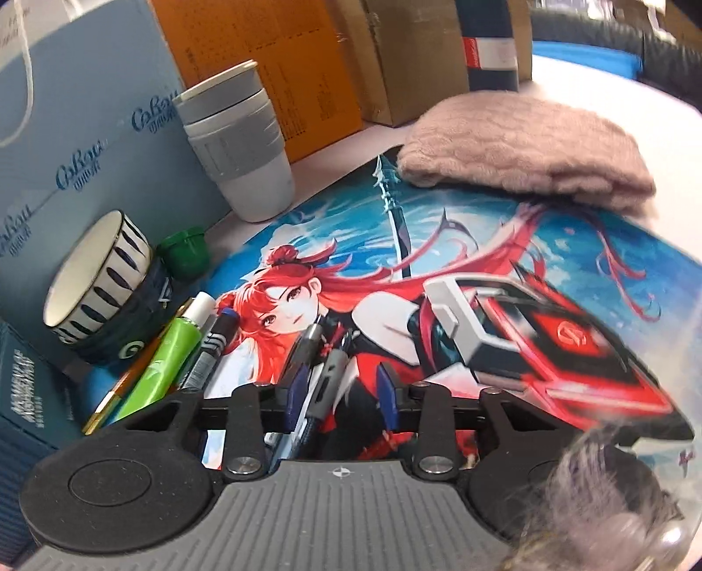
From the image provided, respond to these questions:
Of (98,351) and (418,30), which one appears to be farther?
(418,30)

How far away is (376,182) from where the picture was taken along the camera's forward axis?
0.302 meters

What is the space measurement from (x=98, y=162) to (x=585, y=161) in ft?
1.324

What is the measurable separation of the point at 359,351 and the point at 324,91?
33.8 cm

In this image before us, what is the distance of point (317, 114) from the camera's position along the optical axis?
1.222 feet

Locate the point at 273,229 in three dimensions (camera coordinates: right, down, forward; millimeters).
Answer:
(-59, -57, 292)

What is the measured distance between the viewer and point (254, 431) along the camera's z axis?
7.2 centimetres

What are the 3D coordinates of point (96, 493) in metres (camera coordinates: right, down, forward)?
(-0.041, 0.034, 0.036)

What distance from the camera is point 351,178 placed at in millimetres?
320

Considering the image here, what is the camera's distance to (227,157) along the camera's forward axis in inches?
9.74

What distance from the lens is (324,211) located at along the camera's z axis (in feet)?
0.950

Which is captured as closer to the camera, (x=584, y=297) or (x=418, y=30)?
(x=584, y=297)

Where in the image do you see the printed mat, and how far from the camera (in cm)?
[548, 246], 19.4 cm

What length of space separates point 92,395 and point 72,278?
0.103 meters

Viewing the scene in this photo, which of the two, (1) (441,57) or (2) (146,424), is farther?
(1) (441,57)

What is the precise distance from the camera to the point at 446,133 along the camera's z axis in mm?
251

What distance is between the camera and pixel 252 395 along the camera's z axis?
0.300 ft

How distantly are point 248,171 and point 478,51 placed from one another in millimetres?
294
